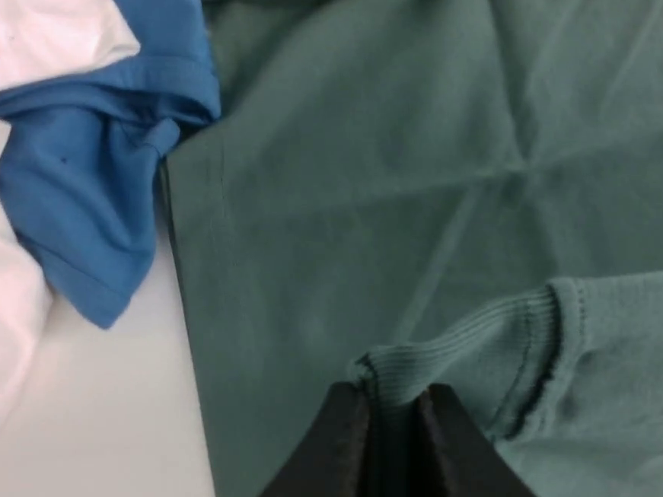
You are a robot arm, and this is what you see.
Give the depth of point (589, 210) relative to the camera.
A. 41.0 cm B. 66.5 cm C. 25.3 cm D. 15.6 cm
C
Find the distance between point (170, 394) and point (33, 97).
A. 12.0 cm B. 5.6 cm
A
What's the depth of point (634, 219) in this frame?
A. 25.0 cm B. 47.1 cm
A
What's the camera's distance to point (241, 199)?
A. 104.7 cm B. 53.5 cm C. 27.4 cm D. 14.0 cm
C
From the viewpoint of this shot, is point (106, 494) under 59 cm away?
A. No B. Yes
B
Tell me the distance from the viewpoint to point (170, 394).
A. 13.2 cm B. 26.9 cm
B
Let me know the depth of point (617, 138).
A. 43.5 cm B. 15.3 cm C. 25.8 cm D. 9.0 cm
C
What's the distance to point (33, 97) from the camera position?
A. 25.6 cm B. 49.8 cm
A
